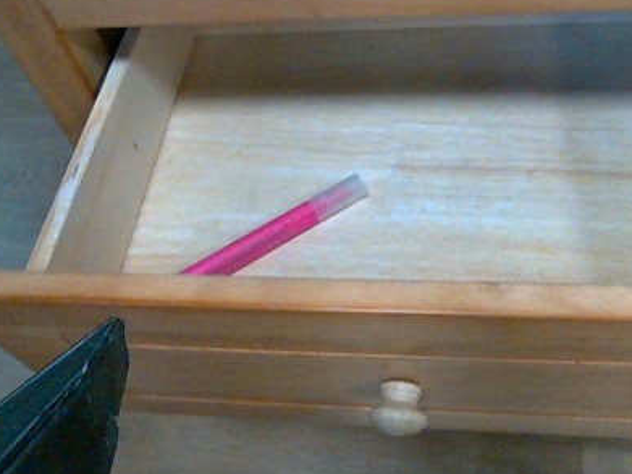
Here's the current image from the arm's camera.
Q1. Which way, and how far, should the hand shift sideways to be centered on the open top drawer at [391, 309]?
A1. right 0.6 in

Q2. Please say whether the pink marker at [275, 230] lies to the right of the robot's hand.
A2. no

Q3. How far must the end effector move forward until its tips are level with the open top drawer at [391, 309]?
A3. around 4.1 in

Q4. How far ahead along the tool axis is the pink marker at [275, 230] from the TCP?
A4. around 9.3 in

